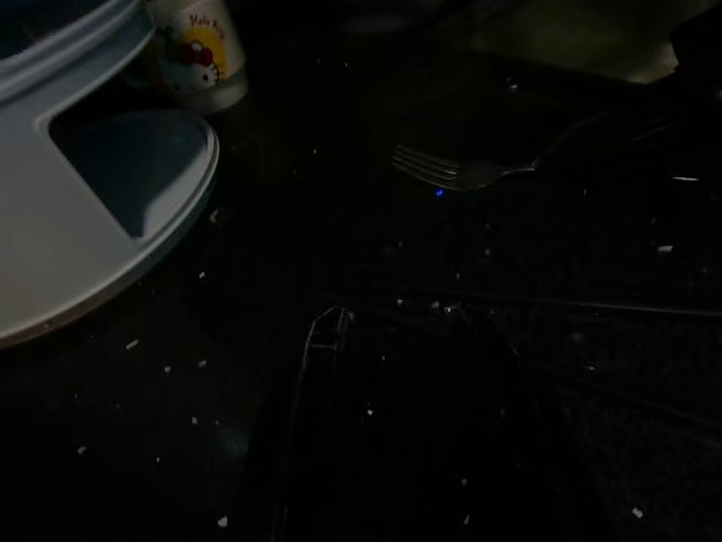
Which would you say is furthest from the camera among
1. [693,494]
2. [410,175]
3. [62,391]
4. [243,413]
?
[410,175]

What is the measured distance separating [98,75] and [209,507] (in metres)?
0.204

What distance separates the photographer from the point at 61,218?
0.722ft

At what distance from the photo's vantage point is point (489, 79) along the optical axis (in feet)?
1.103

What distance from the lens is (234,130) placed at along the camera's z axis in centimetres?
36.9

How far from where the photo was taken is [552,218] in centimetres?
19.0

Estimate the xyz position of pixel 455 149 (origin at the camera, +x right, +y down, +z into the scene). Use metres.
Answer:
(0.057, -0.073, 0.284)

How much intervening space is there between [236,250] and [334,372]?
17.8 centimetres

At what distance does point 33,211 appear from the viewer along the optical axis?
0.691 ft

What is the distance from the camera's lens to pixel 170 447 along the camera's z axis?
7.16 inches

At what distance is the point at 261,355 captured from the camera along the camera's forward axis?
20.3cm

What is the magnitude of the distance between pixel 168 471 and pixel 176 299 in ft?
0.312

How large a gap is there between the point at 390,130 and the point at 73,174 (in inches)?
7.60

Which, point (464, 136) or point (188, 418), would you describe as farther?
point (464, 136)

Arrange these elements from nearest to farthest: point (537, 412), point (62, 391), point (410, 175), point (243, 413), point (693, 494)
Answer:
point (537, 412) → point (693, 494) → point (243, 413) → point (62, 391) → point (410, 175)

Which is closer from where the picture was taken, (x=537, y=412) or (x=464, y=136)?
(x=537, y=412)

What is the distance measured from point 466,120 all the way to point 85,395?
0.269 meters

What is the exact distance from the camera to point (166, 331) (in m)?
0.229

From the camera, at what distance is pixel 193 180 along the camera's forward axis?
0.962ft

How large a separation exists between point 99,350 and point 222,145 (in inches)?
7.42

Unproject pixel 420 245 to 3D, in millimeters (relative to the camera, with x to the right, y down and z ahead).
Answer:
(28, -11, 233)

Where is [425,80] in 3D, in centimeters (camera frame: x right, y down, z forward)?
(4.8, -14.5, 35.7)

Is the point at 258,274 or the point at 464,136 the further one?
the point at 464,136
